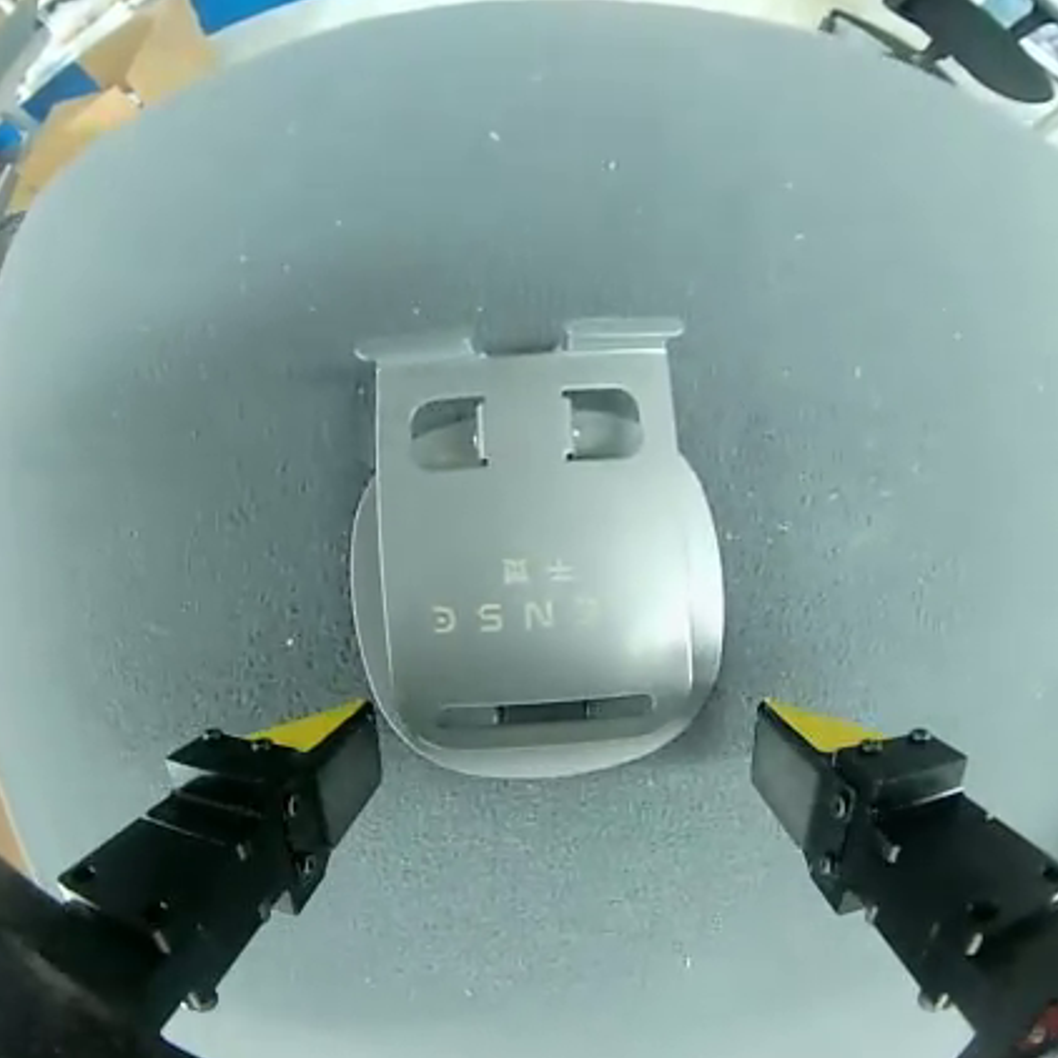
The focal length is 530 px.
[request] I need the width of the silver-grey metal phone stand.
[reply] About 8.5 centimetres
